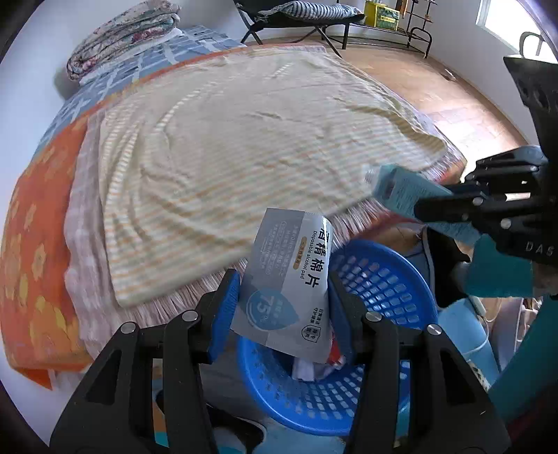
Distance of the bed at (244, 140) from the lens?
~25.7 cm
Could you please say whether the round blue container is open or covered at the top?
Open
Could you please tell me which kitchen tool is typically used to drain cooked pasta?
A colander
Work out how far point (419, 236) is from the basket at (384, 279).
~35.3 cm
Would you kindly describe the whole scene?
A bed with a cream cover and an orange patterned border fills much of the view, with folded fabric at its far end. In front of it, black gripper fingers are positioned over a round blue container with a pale packet between them, and another black robotic gripper is at the right. A wooden floor and a dark metal-framed piece of furniture are visible in the background.
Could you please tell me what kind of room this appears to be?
A bedroom
